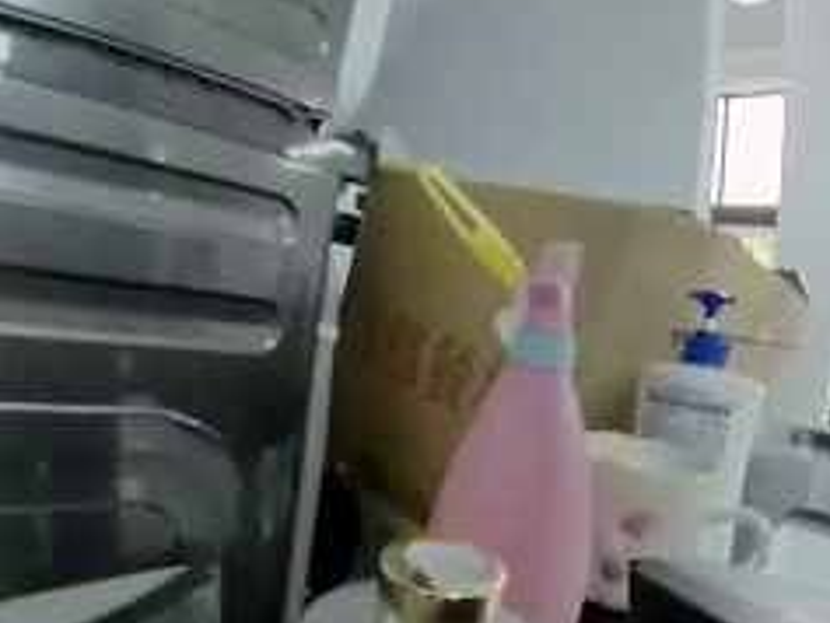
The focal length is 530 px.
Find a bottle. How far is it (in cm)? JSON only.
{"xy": [520, 481], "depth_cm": 23.0}
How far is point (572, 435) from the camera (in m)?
0.24
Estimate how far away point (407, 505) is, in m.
0.69
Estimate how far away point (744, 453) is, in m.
0.35
